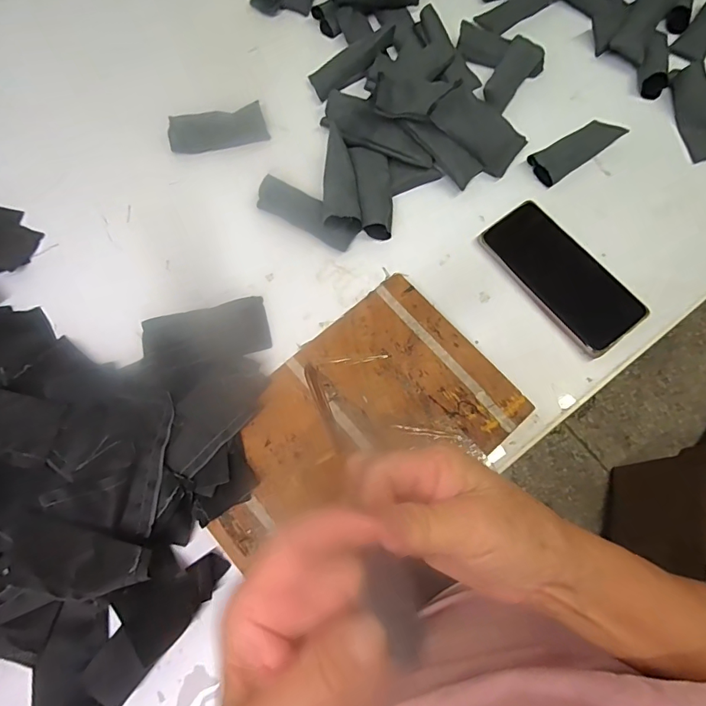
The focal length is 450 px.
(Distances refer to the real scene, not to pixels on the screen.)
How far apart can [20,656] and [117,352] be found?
9.52 inches

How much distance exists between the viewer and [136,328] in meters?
0.424

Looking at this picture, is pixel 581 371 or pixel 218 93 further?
pixel 218 93

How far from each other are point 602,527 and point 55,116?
4.273ft

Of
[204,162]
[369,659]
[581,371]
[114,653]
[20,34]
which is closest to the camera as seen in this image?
[369,659]

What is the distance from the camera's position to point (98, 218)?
469 mm

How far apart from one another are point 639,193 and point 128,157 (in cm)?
55.8

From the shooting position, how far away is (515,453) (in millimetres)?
394

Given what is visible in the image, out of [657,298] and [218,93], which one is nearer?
[657,298]

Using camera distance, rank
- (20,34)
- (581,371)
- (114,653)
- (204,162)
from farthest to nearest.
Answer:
(20,34)
(204,162)
(581,371)
(114,653)

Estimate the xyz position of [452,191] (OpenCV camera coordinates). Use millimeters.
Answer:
(106, -171, 478)

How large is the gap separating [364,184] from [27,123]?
1.307 feet

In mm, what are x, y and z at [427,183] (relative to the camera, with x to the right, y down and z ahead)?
(79, -180, 479)

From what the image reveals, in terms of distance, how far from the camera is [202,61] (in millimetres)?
539

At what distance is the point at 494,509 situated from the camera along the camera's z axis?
0.206 metres

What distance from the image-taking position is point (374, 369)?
405 millimetres

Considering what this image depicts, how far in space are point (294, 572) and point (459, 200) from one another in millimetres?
408

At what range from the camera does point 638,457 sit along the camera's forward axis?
1139mm

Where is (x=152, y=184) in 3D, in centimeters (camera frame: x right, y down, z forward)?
(-21.3, -18.0, 48.0)

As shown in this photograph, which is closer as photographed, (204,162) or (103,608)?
(103,608)

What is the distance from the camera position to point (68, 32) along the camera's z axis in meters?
0.549

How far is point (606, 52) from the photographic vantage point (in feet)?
1.767

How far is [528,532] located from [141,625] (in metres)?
0.291
